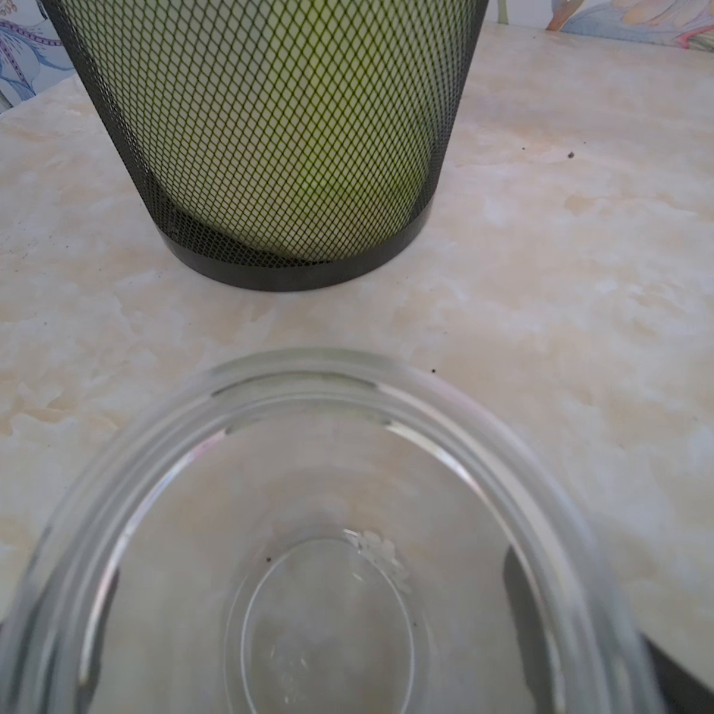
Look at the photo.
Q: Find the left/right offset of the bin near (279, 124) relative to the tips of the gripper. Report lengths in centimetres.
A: 1.4 left
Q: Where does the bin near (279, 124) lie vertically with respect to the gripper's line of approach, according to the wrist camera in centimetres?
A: 8.9 up
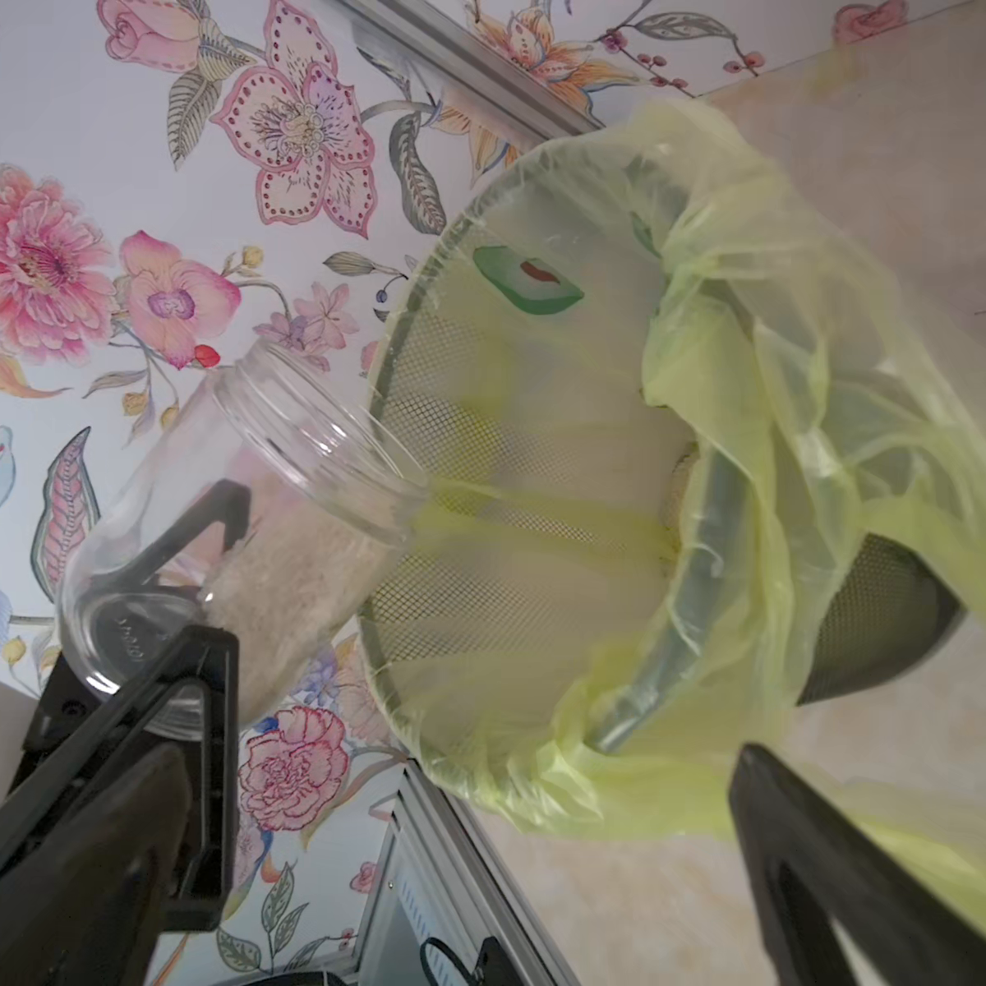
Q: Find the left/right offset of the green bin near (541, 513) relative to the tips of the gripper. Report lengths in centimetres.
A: 5.1 right
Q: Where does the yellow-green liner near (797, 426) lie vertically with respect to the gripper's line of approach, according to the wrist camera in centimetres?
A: 4.1 up
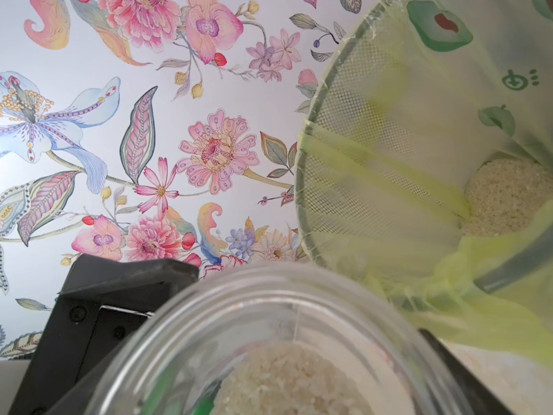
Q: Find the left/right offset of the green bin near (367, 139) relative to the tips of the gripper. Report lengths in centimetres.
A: 9.1 right
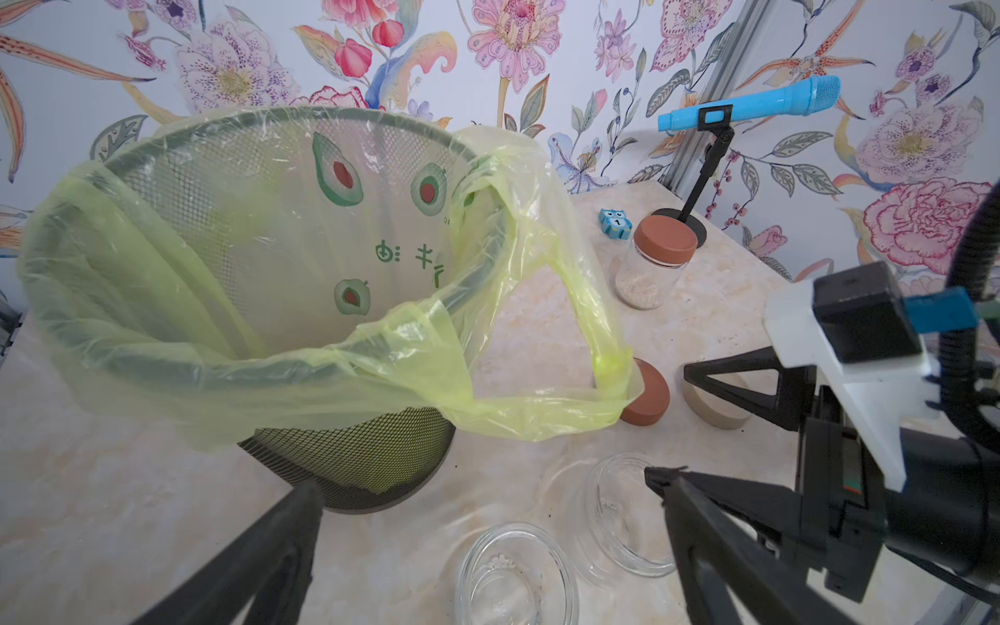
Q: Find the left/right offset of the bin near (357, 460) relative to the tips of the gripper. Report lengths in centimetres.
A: 10.0 left
